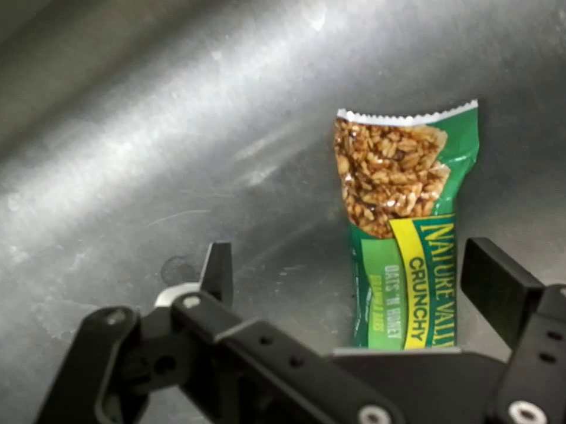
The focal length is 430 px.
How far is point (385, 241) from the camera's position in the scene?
0.525 ft

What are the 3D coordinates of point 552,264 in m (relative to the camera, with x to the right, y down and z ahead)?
(0.111, 0.022, 0.182)

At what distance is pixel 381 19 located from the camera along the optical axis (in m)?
0.157

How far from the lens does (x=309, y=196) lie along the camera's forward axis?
0.183m

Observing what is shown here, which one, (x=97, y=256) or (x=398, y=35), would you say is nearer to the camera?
(x=398, y=35)

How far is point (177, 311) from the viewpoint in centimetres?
10.8

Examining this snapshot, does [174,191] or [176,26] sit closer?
[176,26]

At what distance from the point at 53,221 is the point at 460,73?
7.24 inches

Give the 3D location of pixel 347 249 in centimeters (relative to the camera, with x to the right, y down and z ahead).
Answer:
(2.8, 1.6, 19.0)

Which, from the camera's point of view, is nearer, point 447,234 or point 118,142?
point 447,234

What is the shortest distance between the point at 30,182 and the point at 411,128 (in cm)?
16.4

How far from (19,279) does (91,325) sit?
0.442ft

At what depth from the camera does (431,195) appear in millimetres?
158

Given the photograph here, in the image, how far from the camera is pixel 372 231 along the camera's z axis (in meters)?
0.160

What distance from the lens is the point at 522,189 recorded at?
17.3 centimetres

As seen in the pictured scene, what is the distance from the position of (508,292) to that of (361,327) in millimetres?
68

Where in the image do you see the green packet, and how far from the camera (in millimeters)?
(404, 194), 158 millimeters

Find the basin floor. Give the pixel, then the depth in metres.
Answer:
(262, 253), 0.194 metres

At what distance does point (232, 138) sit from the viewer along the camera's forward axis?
0.177m
